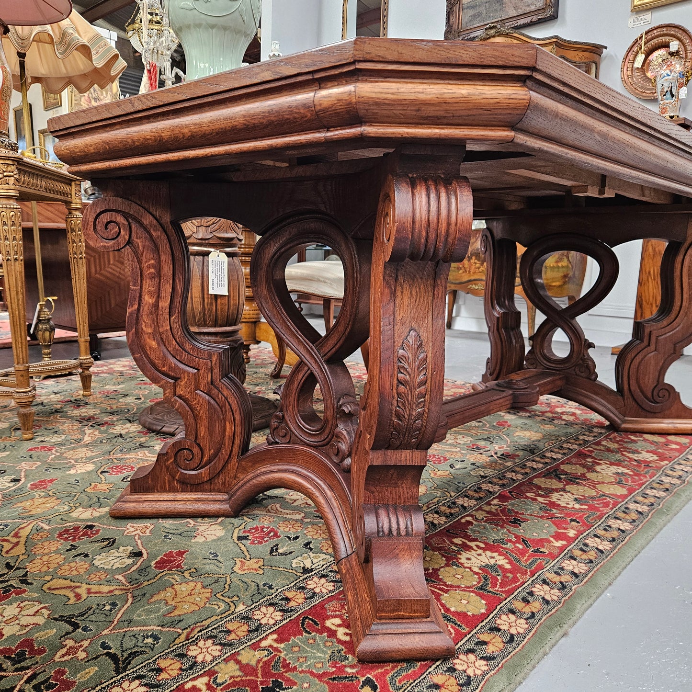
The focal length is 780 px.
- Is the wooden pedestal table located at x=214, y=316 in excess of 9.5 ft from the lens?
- No.
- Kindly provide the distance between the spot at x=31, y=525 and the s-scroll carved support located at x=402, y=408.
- About 2.3 ft.
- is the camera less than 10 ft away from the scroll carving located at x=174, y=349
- Yes.
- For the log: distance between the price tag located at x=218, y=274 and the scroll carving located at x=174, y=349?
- About 1.4 ft.
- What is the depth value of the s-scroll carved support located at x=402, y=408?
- About 3.4 ft.
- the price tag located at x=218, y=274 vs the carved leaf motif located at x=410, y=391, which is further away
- The price tag.
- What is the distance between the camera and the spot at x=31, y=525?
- About 4.2 ft.
